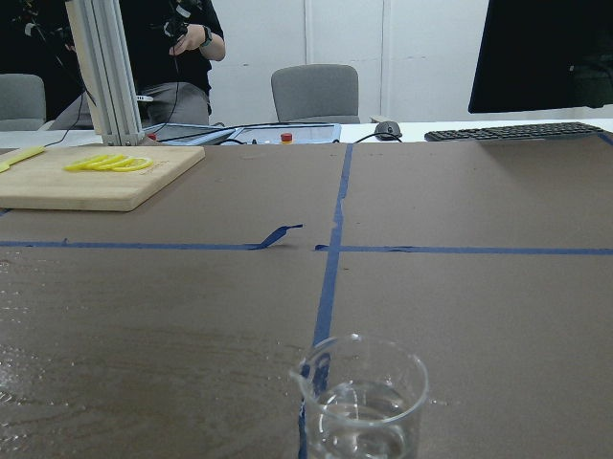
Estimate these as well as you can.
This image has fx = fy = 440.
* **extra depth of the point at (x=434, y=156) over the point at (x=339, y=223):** 21 cm
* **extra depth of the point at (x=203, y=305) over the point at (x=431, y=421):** 10 cm
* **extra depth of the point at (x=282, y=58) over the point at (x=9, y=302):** 219 cm
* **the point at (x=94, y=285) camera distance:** 36 cm
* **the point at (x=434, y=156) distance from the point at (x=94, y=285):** 50 cm
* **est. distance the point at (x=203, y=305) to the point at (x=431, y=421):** 18 cm
